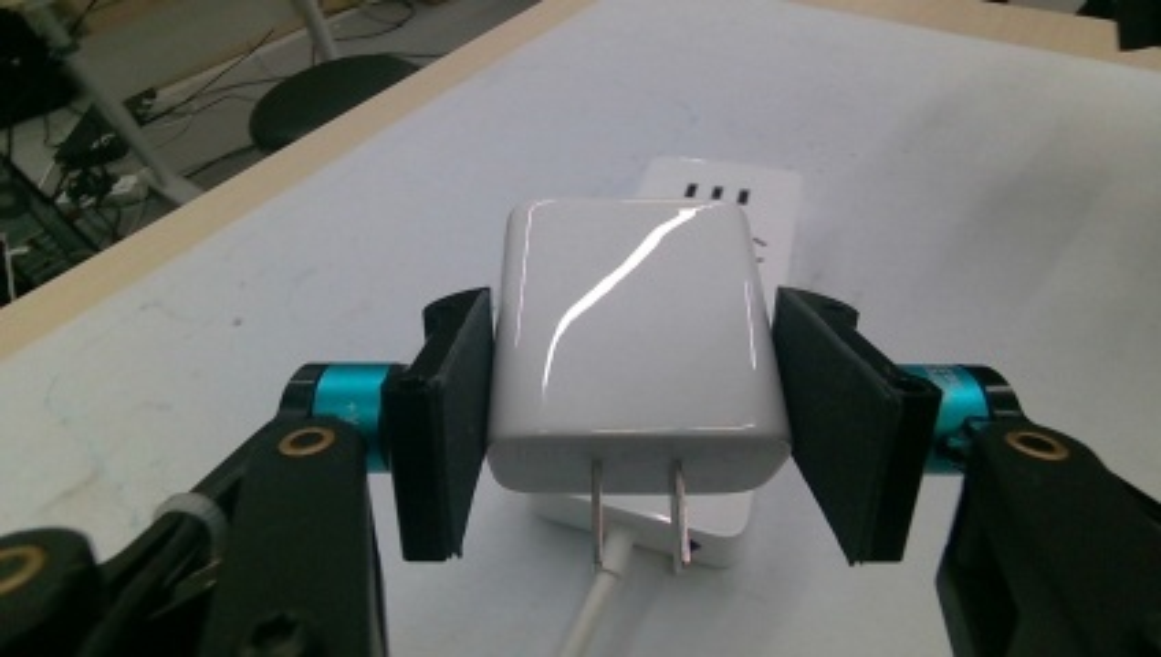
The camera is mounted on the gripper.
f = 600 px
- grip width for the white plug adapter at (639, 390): 4.0 cm
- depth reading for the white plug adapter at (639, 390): 8.1 cm
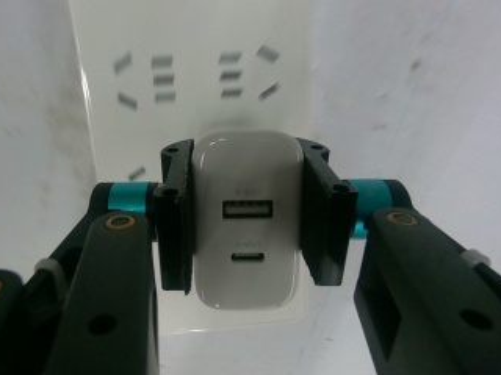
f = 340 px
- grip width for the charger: 2.7 cm
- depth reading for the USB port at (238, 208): 8.7 cm
